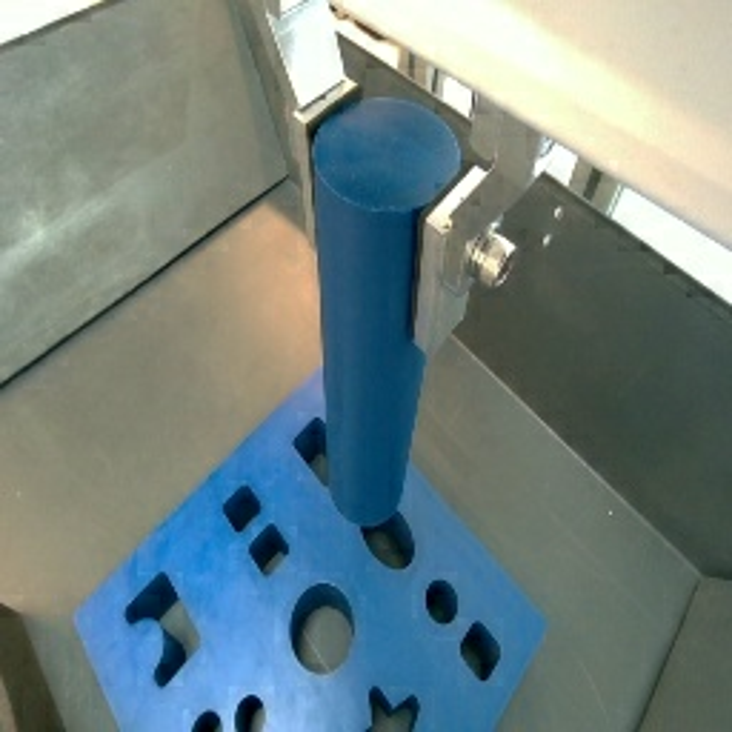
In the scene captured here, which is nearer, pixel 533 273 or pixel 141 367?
pixel 533 273

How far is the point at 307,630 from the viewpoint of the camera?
325mm

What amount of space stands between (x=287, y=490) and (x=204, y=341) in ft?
0.586

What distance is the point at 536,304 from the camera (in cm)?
36.7

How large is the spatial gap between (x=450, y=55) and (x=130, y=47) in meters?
0.471

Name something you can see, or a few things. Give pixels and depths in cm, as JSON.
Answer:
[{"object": "cylinder", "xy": [367, 344], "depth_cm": 13.8}]

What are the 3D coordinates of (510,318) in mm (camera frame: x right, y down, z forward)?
(135, -31, 395)

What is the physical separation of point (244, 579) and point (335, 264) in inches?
9.17

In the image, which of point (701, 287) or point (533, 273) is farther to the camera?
point (533, 273)

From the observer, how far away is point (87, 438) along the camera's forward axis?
15.74 inches

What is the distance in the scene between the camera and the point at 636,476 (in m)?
0.367

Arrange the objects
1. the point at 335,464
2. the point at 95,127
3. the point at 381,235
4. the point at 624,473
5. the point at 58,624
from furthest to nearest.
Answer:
the point at 95,127
the point at 624,473
the point at 58,624
the point at 335,464
the point at 381,235

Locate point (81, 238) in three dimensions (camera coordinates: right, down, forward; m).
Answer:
(-0.280, -0.097, 0.449)

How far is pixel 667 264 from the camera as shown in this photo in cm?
28.1

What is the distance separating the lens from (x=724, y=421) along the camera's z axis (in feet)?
0.973

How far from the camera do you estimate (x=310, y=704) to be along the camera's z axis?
272 millimetres

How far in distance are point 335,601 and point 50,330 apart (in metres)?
0.347

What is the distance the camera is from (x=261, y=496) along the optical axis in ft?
1.084
